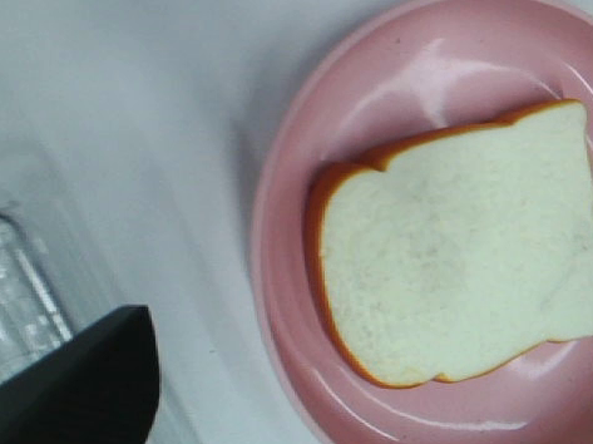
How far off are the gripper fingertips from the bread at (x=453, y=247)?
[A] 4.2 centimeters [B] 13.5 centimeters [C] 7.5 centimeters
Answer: B
